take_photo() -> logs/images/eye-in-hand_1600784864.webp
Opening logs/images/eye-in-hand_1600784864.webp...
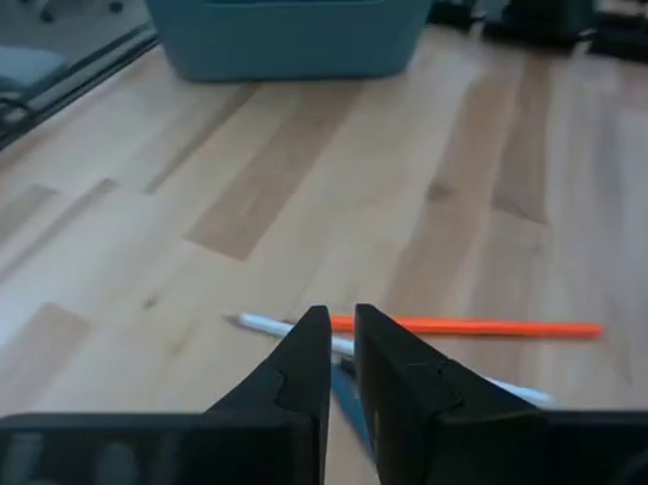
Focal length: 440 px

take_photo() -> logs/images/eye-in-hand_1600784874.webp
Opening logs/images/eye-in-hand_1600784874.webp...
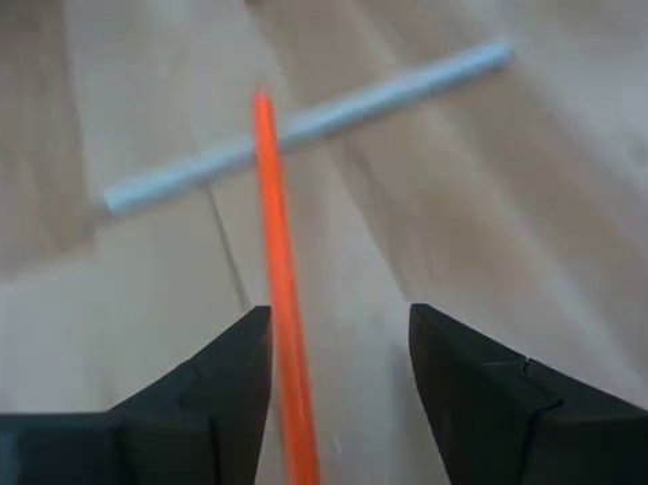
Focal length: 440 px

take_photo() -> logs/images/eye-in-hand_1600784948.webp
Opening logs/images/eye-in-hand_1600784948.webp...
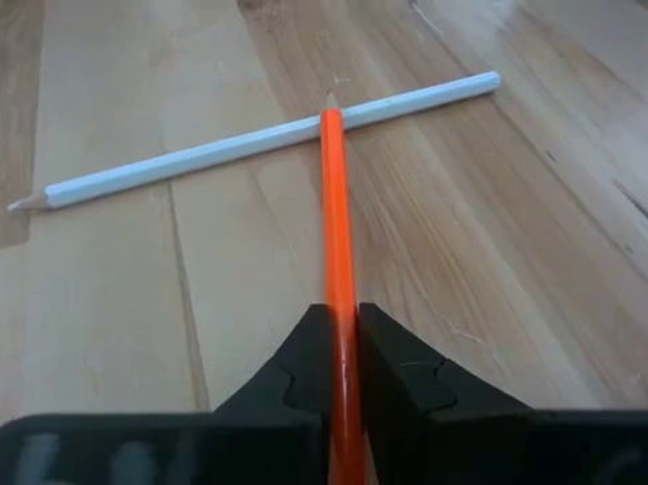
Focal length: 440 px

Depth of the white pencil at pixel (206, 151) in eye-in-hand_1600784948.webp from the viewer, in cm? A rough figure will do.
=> 14 centimetres
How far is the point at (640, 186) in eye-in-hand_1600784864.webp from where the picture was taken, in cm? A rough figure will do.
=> 34 centimetres
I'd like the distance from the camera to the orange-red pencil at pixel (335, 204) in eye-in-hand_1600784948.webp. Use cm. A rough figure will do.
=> 13 centimetres
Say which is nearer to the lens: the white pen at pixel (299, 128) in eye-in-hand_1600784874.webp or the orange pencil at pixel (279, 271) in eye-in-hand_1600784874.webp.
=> the orange pencil
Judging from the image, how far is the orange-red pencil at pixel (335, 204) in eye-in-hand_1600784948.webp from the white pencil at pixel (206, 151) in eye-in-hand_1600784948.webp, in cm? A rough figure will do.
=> 5 centimetres
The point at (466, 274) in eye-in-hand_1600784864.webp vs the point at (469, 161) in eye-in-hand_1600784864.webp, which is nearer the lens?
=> the point at (466, 274) in eye-in-hand_1600784864.webp
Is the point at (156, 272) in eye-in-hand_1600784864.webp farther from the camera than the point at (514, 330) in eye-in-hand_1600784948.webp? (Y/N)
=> Y
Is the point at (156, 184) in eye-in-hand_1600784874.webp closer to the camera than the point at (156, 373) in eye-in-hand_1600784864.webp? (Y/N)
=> Y
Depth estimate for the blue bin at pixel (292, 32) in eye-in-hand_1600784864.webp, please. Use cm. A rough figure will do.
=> 37 centimetres
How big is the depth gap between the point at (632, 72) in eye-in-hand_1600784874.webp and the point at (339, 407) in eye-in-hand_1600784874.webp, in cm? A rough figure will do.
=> 5 centimetres
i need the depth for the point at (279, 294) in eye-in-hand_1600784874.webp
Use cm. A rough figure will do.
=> 13 centimetres
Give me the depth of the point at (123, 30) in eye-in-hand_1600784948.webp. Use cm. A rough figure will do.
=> 19 centimetres
